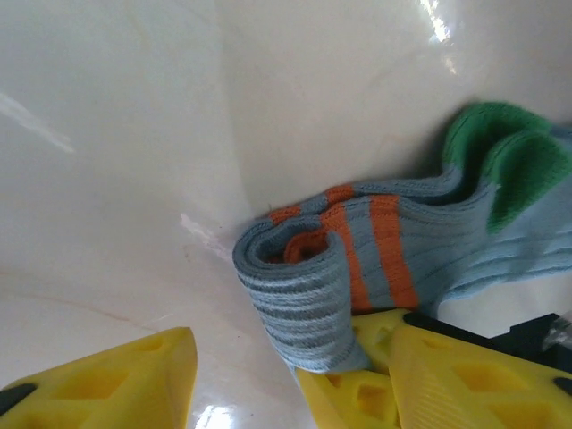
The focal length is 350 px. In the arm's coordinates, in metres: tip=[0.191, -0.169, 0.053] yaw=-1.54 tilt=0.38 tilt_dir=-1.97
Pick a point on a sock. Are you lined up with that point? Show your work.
Sock: at (370, 246)
Spot straight below the gripper: (273, 302)
Offset right in the image: about 0.041 m
Offset up in the image: about 0.000 m
Image right, in the arm's axes = (cos(yaw), sin(yaw)) = (cos(-1.54), sin(-1.54)) = (0.031, -1.000)
Image up, in the arm's axes = (-sin(yaw), cos(yaw)) = (1.000, 0.031)
Move = offset right * image right + offset up * image up = 0.041 * (0.031, -1.000) + 0.000 * (1.000, 0.031) = (0.001, -0.041) m
Goal = tip + move = (0.191, -0.169) + (0.001, -0.041) = (0.192, -0.210) m
Length of the move = sqrt(0.001^2 + (-0.041)^2) = 0.041 m
Lined up (within 0.02 m)? 0.041 >= 0.02, so no
